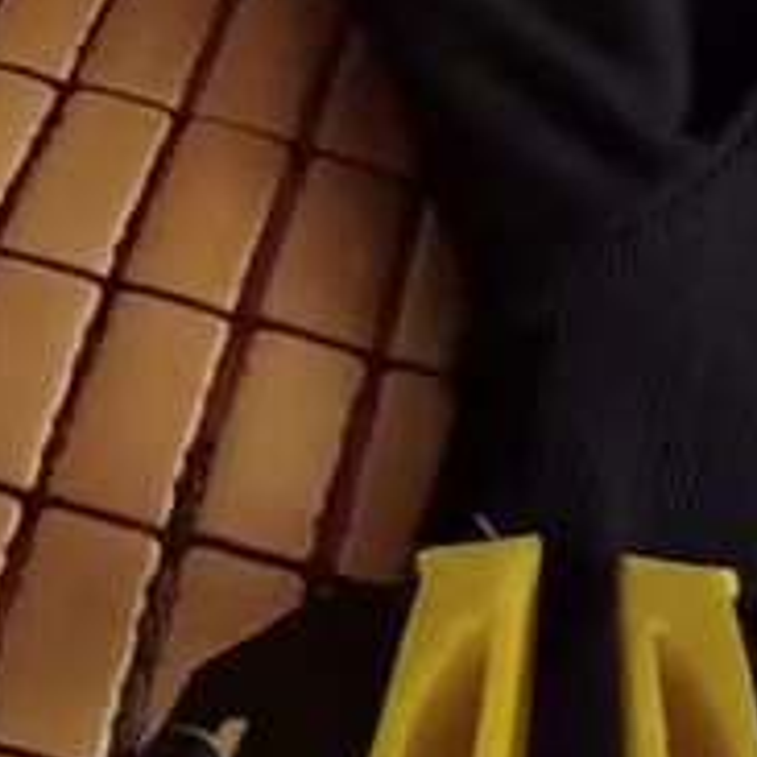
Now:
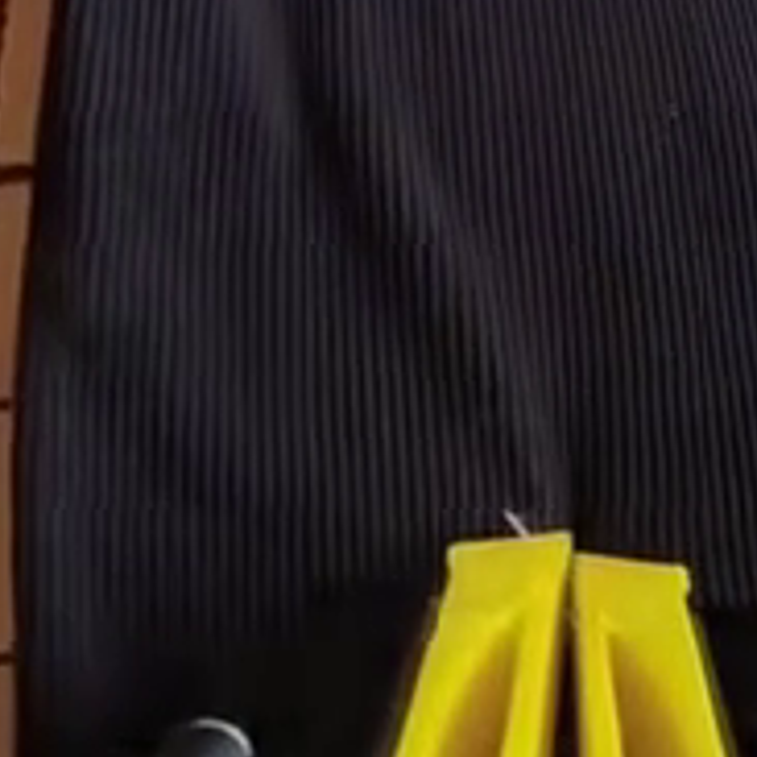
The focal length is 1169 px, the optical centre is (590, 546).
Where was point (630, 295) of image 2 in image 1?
out of view
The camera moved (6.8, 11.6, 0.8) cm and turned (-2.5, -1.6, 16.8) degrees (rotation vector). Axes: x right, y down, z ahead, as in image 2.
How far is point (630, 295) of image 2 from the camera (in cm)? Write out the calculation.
Match in image 1: out of view, so can't triangulate
Depth by eye: about 19.2 cm
